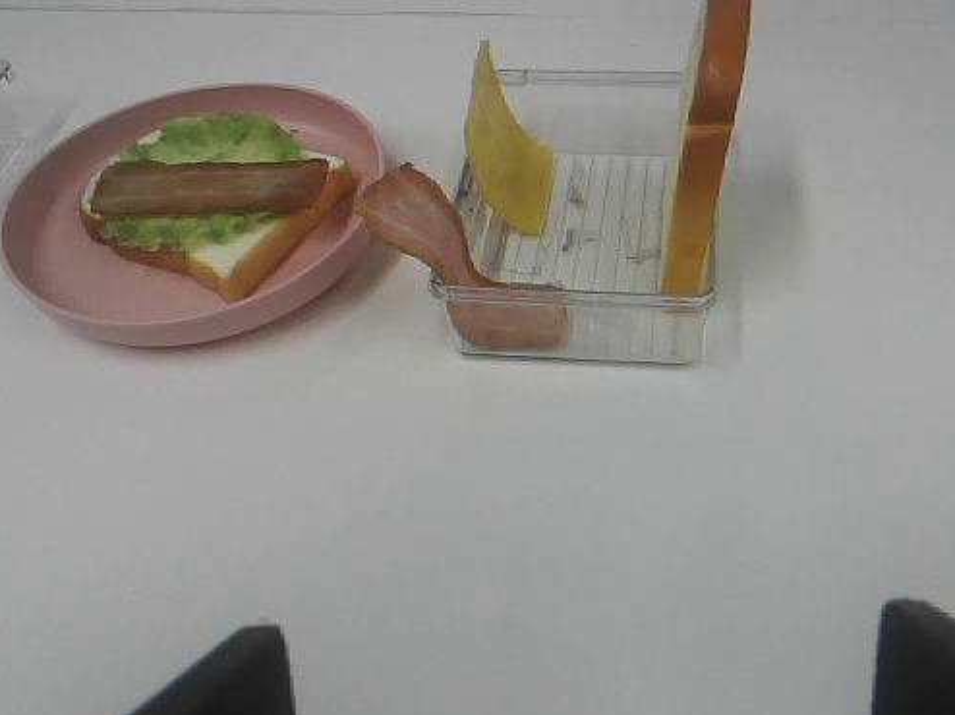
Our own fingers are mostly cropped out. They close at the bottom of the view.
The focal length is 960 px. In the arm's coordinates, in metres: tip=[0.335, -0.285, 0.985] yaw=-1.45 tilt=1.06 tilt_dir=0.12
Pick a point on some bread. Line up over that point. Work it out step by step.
Bread: at (720, 39)
Spot straight below the gripper: below the picture
Error right in the picture ≈ 0.067 m
Error up in the picture ≈ 0.326 m
Picture right, in the arm's axes = (cos(yaw), sin(yaw)) = (cos(-1.45), sin(-1.45)) = (0.121, -0.993)
Picture up, in the arm's axes = (-sin(yaw), cos(yaw)) = (0.993, 0.121)
Move = error right * picture right + error up * picture up = 0.067 * (0.121, -0.993) + 0.326 * (0.993, 0.121) = (0.332, -0.027) m
New position = tip + move = (0.335, -0.285) + (0.332, -0.027) = (0.667, -0.312) m
Distance to move = sqrt(0.332^2 + (-0.027)^2) = 0.333 m
Lined up already (within 0.02 m)? 0.333 >= 0.02, so no
